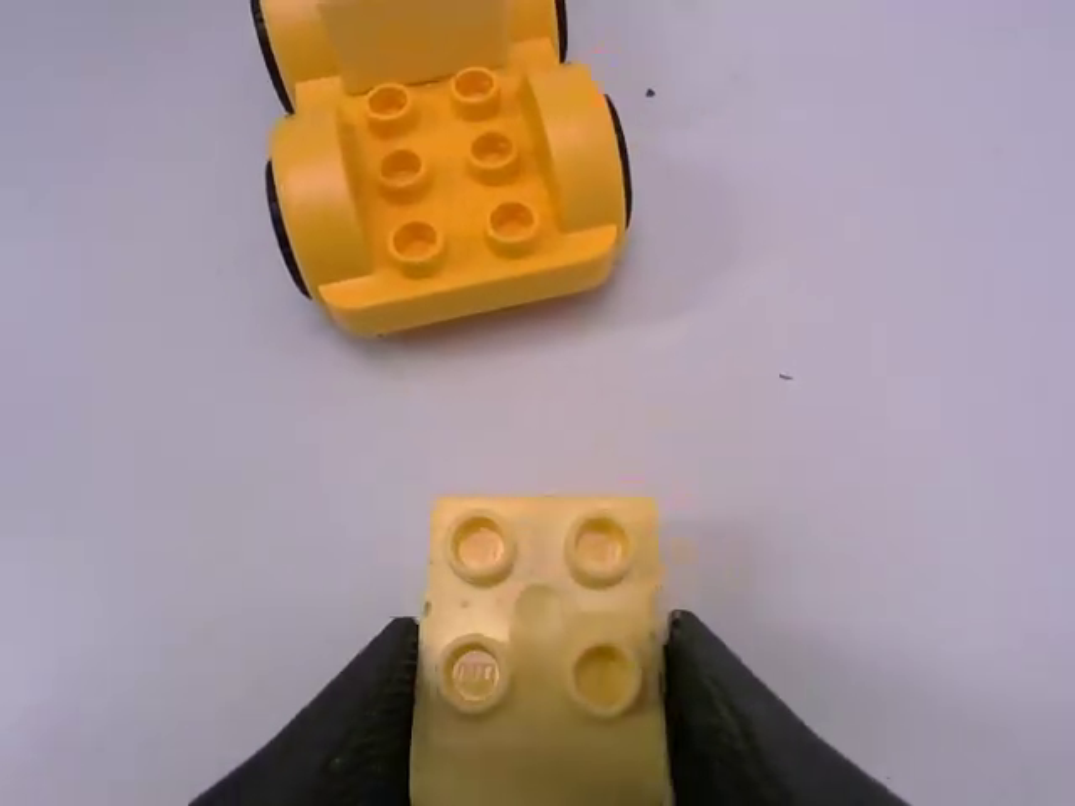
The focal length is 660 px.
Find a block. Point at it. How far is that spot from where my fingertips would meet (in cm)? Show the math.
Where the fingertips would meet: pixel (544, 652), depth ≈ 9.5 cm
Block: pixel (540, 709), depth ≈ 8.3 cm
Forward = object depth - fingertip depth = 8.3 - 9.5 = -1.2 cm
Right of the fingertips ≈ -0.1 cm
Down from the fingertips ≈ 0.3 cm
Distance = √(forward² + right² + down²) = √((-1.2)² + (-0.1)² + 0.3²) = 1.2 cm
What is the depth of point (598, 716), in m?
0.082
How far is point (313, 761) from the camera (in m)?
0.058
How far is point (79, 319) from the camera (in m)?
0.130
